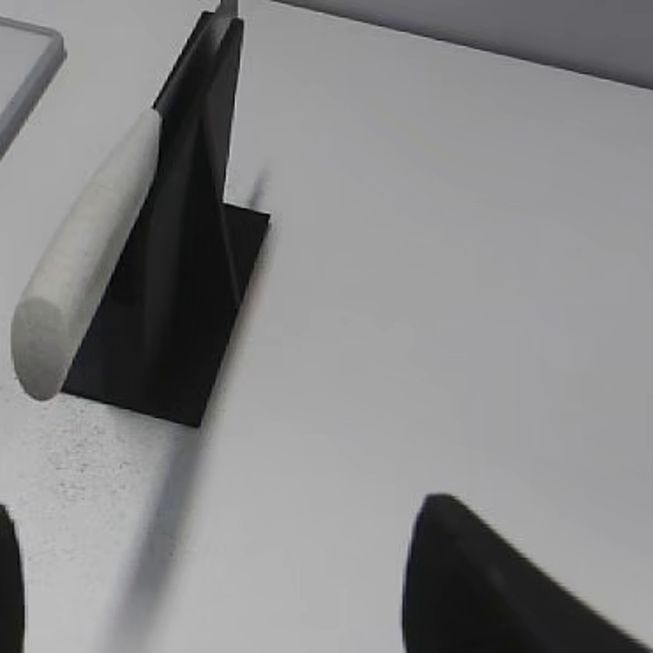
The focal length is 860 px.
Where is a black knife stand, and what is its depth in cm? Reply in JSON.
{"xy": [149, 359], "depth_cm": 39.7}
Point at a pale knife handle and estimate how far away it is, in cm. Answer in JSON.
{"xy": [55, 311], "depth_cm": 24.9}
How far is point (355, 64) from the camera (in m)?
0.61
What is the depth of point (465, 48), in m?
0.63
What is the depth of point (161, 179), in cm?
33.6
